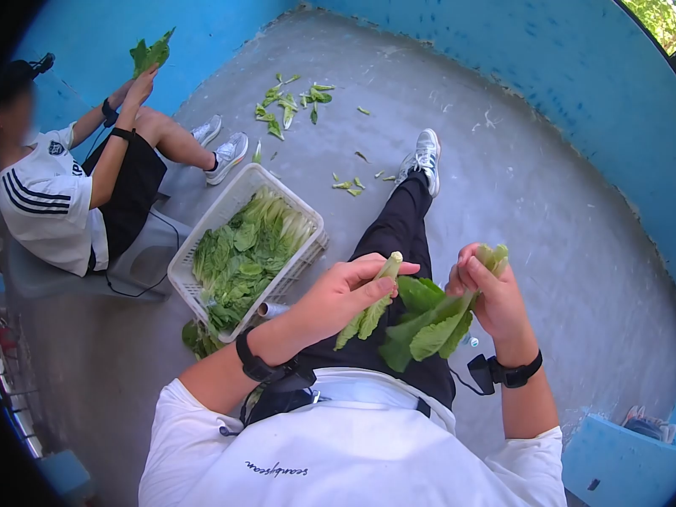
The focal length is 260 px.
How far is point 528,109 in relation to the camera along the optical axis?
114.0 centimetres

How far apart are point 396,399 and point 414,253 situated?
0.455 m

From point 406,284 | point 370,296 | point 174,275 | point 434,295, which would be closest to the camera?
point 370,296

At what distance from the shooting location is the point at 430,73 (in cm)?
119.6

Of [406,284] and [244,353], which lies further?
[406,284]

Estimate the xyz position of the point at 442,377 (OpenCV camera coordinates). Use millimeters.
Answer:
(215, 268, 479)

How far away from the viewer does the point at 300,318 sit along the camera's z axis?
269 millimetres

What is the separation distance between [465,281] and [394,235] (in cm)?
40.2

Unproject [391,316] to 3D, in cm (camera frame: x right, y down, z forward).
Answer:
(12.5, 14.9, 59.3)

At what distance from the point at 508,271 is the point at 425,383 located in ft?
1.010

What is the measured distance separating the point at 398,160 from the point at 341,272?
99.0cm

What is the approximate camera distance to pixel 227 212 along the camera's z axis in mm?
905

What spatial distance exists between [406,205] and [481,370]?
614mm

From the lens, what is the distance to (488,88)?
1.168m

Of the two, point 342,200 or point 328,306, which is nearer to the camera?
point 328,306

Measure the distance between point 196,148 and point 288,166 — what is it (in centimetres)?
45.7

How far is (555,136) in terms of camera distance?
113.9cm

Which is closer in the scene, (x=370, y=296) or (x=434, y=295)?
(x=370, y=296)

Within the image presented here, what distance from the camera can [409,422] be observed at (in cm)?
32.5

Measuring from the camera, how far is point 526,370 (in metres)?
0.259

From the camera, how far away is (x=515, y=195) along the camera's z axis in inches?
42.61

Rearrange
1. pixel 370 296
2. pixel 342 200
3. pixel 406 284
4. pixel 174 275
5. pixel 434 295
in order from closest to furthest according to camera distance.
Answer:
pixel 370 296
pixel 434 295
pixel 406 284
pixel 174 275
pixel 342 200

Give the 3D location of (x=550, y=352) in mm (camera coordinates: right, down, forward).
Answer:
(1082, 543, 947)
